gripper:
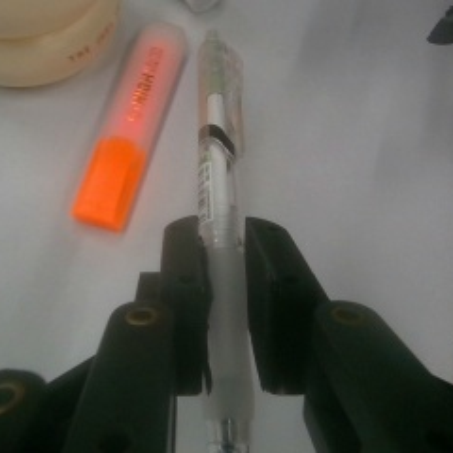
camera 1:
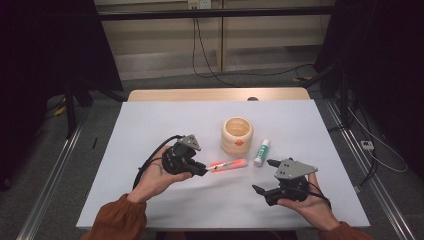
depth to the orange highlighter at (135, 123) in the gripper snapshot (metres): 0.196
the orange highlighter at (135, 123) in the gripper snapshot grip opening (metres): 0.025
